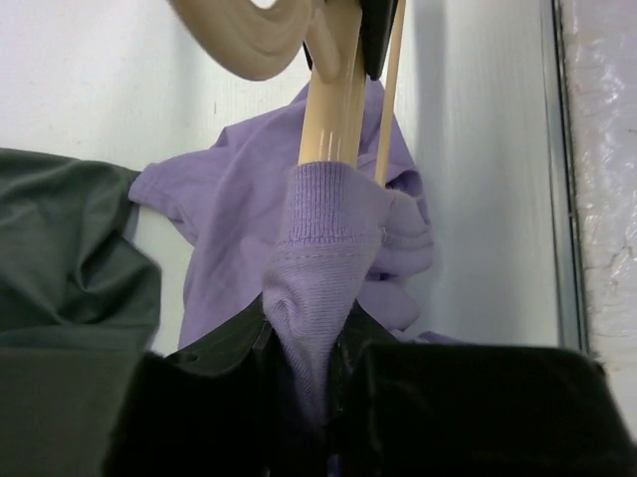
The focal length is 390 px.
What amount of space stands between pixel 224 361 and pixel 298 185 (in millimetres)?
41

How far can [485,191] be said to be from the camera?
0.969ft

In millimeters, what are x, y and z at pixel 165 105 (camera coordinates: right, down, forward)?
(-144, -128, 358)

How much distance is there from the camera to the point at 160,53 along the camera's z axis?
363 millimetres

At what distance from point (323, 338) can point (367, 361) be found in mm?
54

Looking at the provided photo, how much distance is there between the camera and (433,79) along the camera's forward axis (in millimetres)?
310

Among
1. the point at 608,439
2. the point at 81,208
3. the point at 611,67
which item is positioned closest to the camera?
the point at 608,439

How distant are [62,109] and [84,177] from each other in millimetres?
83

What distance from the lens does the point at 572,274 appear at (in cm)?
27.6

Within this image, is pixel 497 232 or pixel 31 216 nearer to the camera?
pixel 497 232

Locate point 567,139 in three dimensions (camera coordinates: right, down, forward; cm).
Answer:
(18.3, -7.7, 28.5)

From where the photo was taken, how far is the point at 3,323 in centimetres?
29.9

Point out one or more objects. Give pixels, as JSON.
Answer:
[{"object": "tan wooden hanger", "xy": [333, 109]}]

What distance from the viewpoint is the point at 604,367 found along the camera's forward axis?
0.265 m

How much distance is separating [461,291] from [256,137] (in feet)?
0.648

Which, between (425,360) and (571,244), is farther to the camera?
(571,244)

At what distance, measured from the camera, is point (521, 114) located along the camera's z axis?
29.4 centimetres

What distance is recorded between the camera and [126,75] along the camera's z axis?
370 mm
